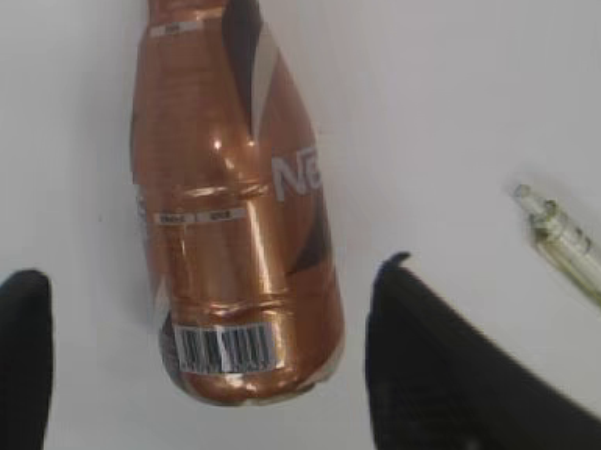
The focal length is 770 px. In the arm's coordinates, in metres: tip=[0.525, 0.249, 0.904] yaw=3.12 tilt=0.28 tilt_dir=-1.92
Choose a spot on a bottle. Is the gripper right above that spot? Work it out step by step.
Bottle: at (222, 138)
Going straight down, the gripper lands at: (176, 201)
Gap right in the image ≈ 0.013 m
Gap up in the image ≈ 0.018 m
Image right, in the arm's axes = (cos(yaw), sin(yaw)) = (cos(3.12), sin(3.12)) = (-1.000, 0.022)
Image up, in the arm's axes = (-sin(yaw), cos(yaw)) = (-0.022, -1.000)
Move = gap right × image right + gap up × image up = 0.013 × (-1.000, 0.022) + 0.018 × (-0.022, -1.000) = (-0.013, -0.018) m
Target = tip + move = (0.525, 0.249) + (-0.013, -0.018) = (0.512, 0.231) m
Distance to move = √((-0.013)² + (-0.018)²) = 0.022 m
Lined up (within 0.02 m)? 0.022 ≥ 0.02, so no
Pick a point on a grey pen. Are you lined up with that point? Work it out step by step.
Grey pen: at (565, 247)
Going straight down, the gripper lands at: (176, 201)
Gap right in the image ≈ 0.139 m
Gap up in the image ≈ -0.026 m
Image right, in the arm's axes = (cos(yaw), sin(yaw)) = (cos(3.12), sin(3.12)) = (-1.000, 0.022)
Image up, in the arm's axes = (-sin(yaw), cos(yaw)) = (-0.022, -1.000)
Move = gap right × image right + gap up × image up = 0.139 × (-1.000, 0.022) + (-0.026) × (-0.022, -1.000) = (-0.138, 0.029) m
Target = tip + move = (0.525, 0.249) + (-0.138, 0.029) = (0.387, 0.278) m
Distance to move = √((-0.138)² + 0.029²) = 0.141 m
Lined up (within 0.02 m)? 0.141 ≥ 0.02, so no
